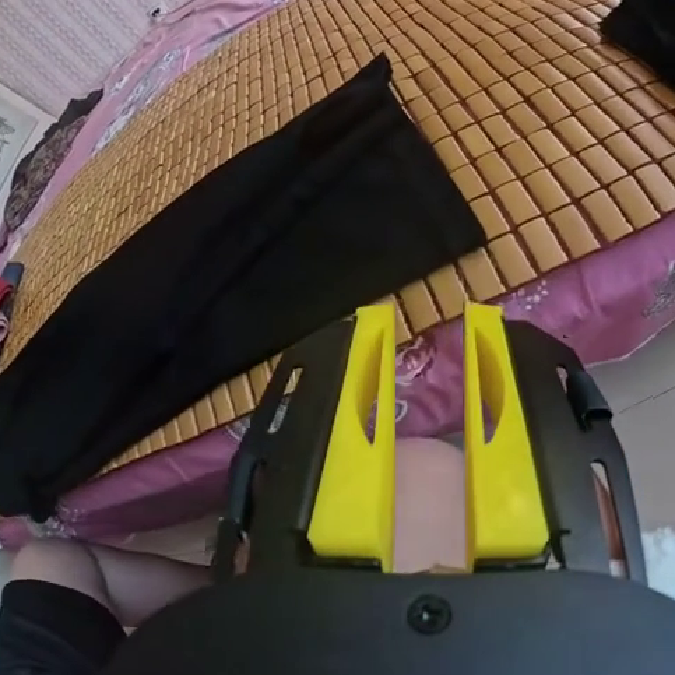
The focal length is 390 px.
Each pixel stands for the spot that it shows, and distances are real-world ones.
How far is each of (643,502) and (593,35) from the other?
709mm

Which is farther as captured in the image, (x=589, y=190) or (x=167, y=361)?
(x=167, y=361)

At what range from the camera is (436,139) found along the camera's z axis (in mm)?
310

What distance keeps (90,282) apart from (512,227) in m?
0.577

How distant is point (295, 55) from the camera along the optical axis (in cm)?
51.8

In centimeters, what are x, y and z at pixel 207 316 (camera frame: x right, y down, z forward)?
(-12.7, -1.9, 37.8)

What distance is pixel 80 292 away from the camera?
547mm

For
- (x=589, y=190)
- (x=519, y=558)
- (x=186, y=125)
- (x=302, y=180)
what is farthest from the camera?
(x=186, y=125)

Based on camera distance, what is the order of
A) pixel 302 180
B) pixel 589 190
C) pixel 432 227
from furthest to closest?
pixel 302 180 > pixel 432 227 > pixel 589 190

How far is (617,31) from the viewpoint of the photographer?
0.233m

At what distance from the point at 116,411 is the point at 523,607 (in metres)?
0.464

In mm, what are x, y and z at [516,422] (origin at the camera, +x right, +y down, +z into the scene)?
(35, 18, 73)

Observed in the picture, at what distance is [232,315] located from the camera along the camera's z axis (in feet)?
1.184

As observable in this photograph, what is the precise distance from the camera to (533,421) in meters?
0.072

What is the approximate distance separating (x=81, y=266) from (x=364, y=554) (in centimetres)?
78.0

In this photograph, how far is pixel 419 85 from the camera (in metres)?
0.349

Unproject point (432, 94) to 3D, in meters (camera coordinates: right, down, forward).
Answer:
(0.084, -0.240, 0.334)

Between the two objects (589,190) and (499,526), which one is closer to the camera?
(499,526)

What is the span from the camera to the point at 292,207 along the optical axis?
364 mm

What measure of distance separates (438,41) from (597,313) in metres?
0.359

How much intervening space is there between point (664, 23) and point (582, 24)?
0.113 metres

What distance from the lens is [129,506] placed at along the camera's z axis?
0.457 metres

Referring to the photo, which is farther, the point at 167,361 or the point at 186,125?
the point at 186,125
